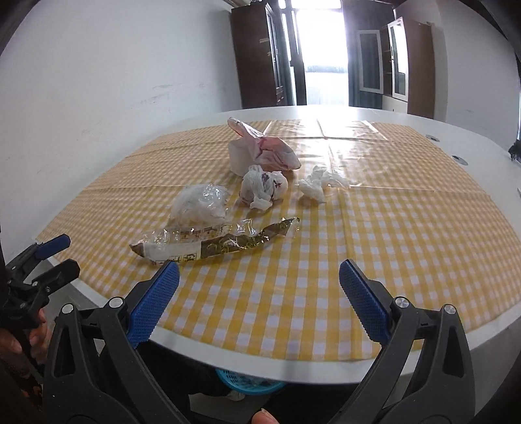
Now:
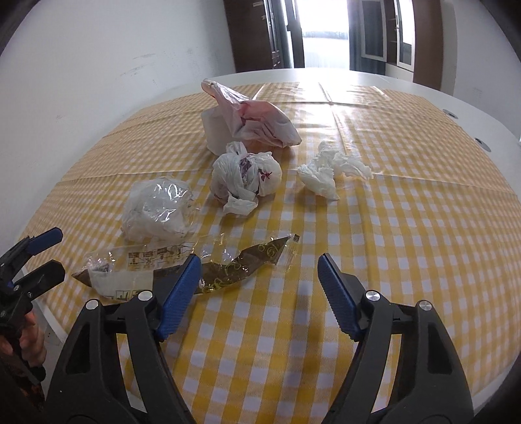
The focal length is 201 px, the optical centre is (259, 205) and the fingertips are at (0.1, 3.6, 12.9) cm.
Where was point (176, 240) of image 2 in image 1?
[218, 223]
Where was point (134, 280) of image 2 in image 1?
[184, 249]
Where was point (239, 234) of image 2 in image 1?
[260, 222]
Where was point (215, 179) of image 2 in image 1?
[244, 187]
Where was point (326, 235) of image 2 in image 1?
[317, 221]
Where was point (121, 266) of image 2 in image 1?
[174, 240]
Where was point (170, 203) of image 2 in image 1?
[216, 198]
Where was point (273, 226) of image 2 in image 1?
[282, 216]
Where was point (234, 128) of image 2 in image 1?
[255, 155]
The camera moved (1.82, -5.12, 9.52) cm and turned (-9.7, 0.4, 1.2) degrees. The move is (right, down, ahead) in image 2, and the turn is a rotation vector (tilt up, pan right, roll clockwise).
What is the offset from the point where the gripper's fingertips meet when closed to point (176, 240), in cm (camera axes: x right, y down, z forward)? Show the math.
Match in image 1: (218, 223)
Lens distortion: small
Corrected for the turn = (218, 223) rotated by (9.7, -0.4, -1.2) degrees = (217, 190)
Shift in y = 190 - 240 = -50 px
Pixels from centre = 190 - 205 = -15 px
Depth = (focal length * move down - pixels from centre * move ahead) / shift = (201 * (-5.12) - (-15) * 9.52) / (-50) = (-1029.12 - (-142.8)) / (-50) = -886.32 / (-50) = 17.7 cm
Right of the camera ~ -7.8 cm
Down from the camera ~ 3.3 cm
From the fingertips = (right, down, depth) - fingertips = (-7.8, 3.3, 17.7) - (0.1, 3.6, 12.9) = (-7.9, -0.3, 4.8) cm
If I closed now, would that point be between the fingertips? no
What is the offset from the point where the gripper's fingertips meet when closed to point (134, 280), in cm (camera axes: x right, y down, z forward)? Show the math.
Match in image 1: (184, 249)
Lens distortion: too large to triangulate
Depth by eye ~ 14.6 cm
Right of the camera ~ -11.3 cm
Down from the camera ~ 6.8 cm
From the fingertips = (right, down, depth) - fingertips = (-11.3, 6.8, 14.6) - (0.1, 3.6, 12.9) = (-11.4, 3.2, 1.7) cm
If I closed now, would that point be between the fingertips? no
